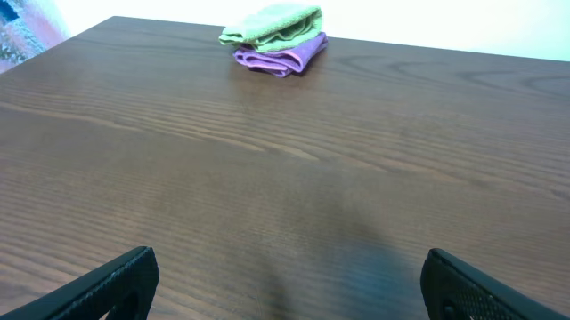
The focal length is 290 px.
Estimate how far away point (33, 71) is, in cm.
46.2
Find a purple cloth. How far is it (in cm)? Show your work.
Pixel: (278, 62)
Opposite edges: (241, 64), (318, 52)
Apparent size = √((318 − 241)² + (64 − 52)²) = 78 px
Real size ≈ 12.7 cm
Distance = focal length × real size / apparent size = 290 × 12.7 / 78 = 47.2 cm
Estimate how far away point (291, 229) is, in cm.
26.2
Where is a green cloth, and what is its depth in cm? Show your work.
Pixel: (286, 25)
Opposite edges: (219, 39), (322, 17)
Apparent size = √((322 − 219)² + (39 − 17)²) = 105 px
Real size ≈ 17.1 cm
Distance = focal length × real size / apparent size = 290 × 17.1 / 105 = 47.2 cm
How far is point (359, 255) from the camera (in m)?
0.244
